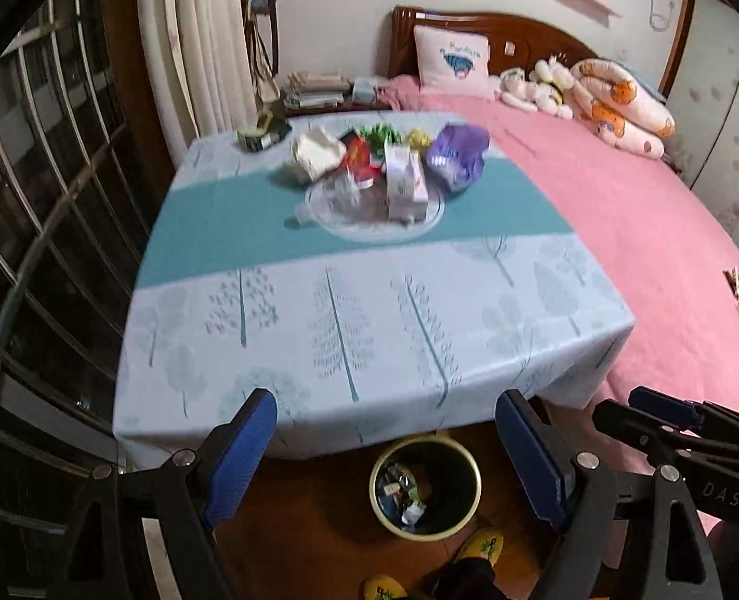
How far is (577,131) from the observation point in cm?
116.2

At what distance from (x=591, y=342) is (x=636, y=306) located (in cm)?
37.9

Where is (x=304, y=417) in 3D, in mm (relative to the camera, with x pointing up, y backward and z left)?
(-104, -266, 58)

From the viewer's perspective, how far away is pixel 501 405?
0.107 m

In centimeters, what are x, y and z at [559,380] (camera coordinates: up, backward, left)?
(-12.5, -42.9, -29.7)

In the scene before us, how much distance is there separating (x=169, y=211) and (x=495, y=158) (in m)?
0.603

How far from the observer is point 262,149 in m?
0.538

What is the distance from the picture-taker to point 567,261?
39.1 cm

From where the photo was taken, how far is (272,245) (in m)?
0.387

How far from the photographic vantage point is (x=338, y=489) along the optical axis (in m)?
0.766

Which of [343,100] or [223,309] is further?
[343,100]

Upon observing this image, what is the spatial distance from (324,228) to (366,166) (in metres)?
0.131

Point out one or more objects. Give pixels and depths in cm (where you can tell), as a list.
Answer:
- wooden floor (306, 538): 67.5 cm
- bench (331, 332): 31.6 cm
- red wrapper (358, 157): 45.3 cm
- pale blue cloth (487, 290): 35.4 cm
- clear glass plate (331, 216)
- bed (643, 228): 72.0 cm

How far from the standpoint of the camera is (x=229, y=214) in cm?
42.6

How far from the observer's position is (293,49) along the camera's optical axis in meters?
1.138

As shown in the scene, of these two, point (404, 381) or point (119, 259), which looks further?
point (119, 259)

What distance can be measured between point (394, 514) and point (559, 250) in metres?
0.725

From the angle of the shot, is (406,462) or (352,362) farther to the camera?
(406,462)
